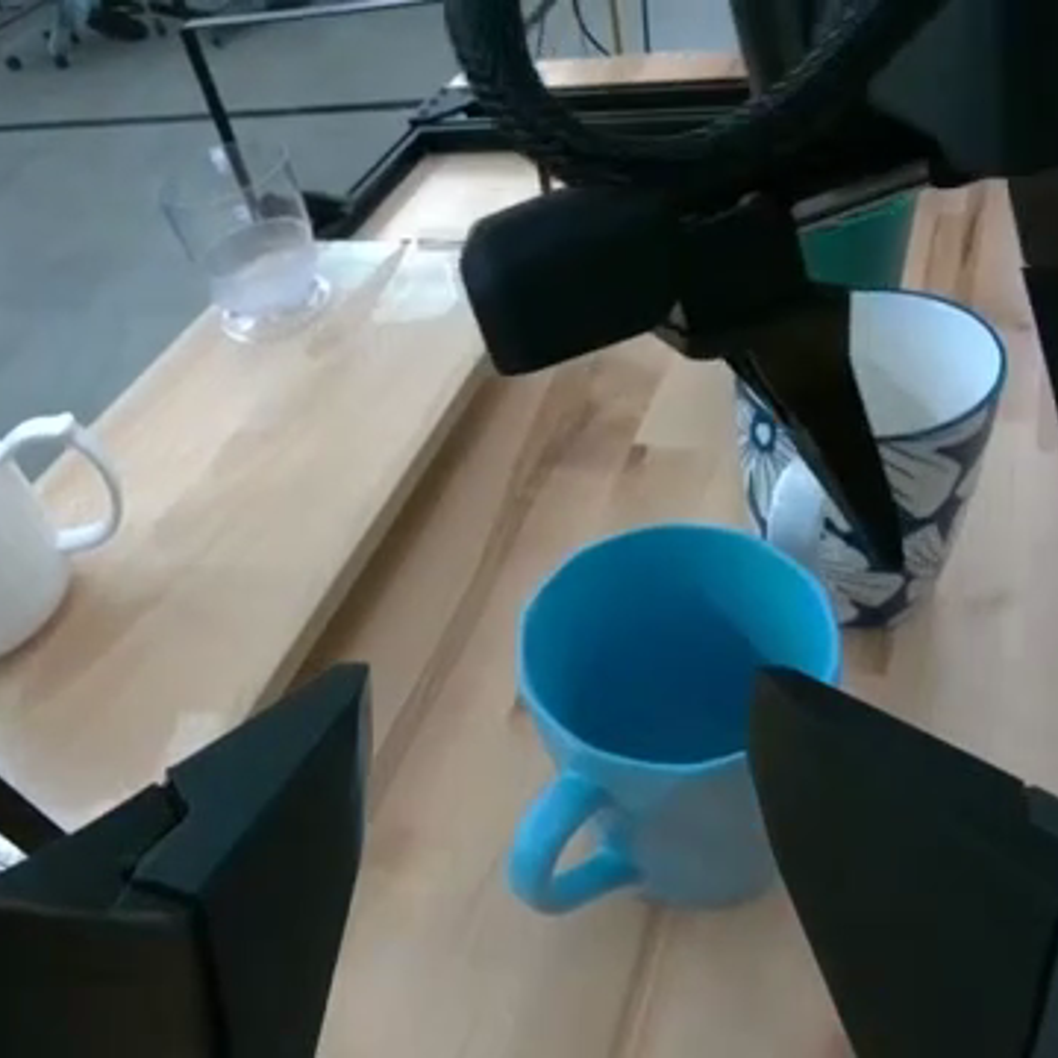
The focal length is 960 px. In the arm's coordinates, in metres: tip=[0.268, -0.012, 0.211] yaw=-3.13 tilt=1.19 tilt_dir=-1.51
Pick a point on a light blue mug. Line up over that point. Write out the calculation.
Light blue mug: pixel (674, 706)
Where the gripper would land: below the picture
Offset right in the picture ~ 0.034 m
Offset up in the picture ~ 0.142 m
Picture right, in the arm's axes = (cos(yaw), sin(yaw)) = (cos(-3.13), sin(-3.13)) = (-1.000, -0.012)
Picture up, in the arm's axes = (-sin(yaw), cos(yaw)) = (0.012, -1.000)
Move = offset right * picture right + offset up * picture up = 0.034 * (-1.000, -0.012) + 0.142 * (0.012, -1.000) = (-0.032, -0.142) m
Target = tip + move = (0.268, -0.012) + (-0.032, -0.142) = (0.236, -0.154) m
Distance to move = sqrt((-0.032)**2 + (-0.142)**2) = 0.146 m
Lined up before moving (within 0.02 m)? 0.146 >= 0.02, so no
